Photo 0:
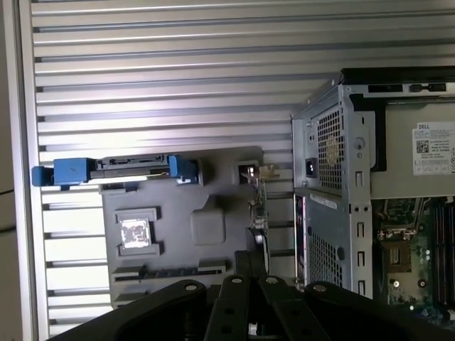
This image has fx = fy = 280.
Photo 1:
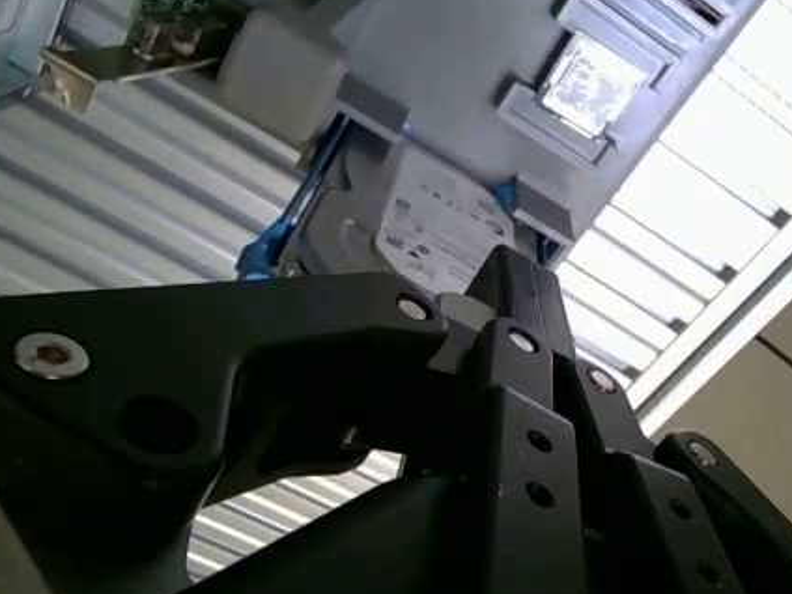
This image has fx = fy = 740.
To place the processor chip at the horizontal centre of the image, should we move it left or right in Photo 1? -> Left.
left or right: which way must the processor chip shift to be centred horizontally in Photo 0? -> Right.
